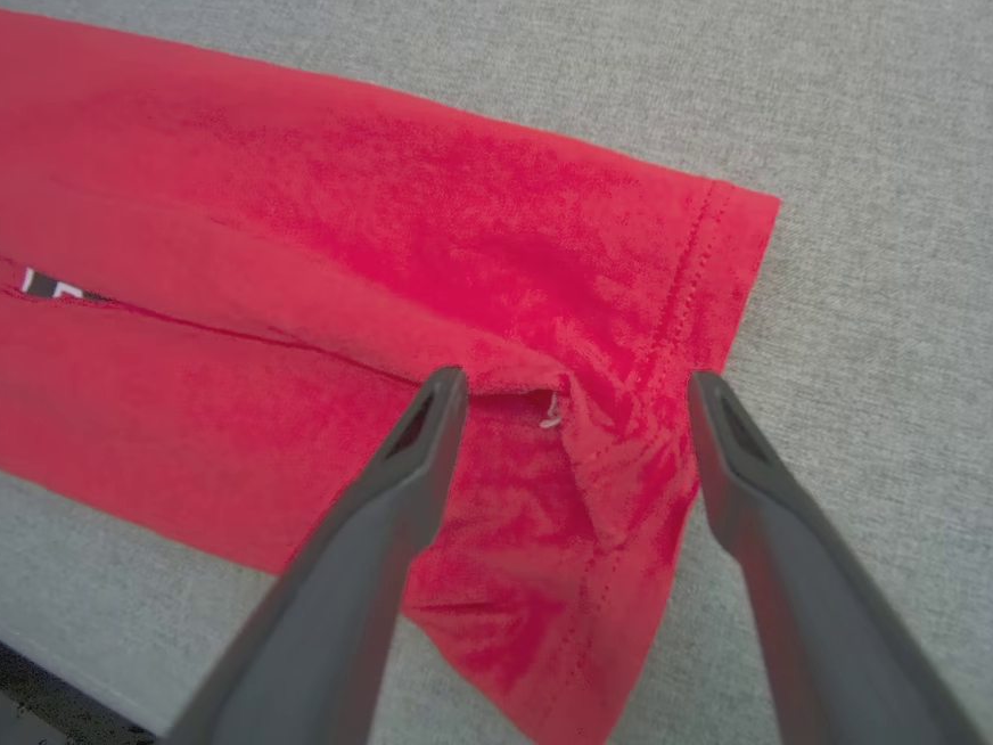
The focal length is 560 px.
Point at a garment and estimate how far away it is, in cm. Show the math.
Pixel: (420, 256)
Opposite edges: (176, 540), (308, 73)
Size in pixels = √((308 - 176)² + (540 - 73)²) = 485 px
Physical size ≈ 14.2 cm
Distance = focal length · physical size / size in pixels = 560 · 14.2 / 485 = 16.4 cm
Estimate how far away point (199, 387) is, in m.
0.156
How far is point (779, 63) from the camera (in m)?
0.172
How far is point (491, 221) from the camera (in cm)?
15.2
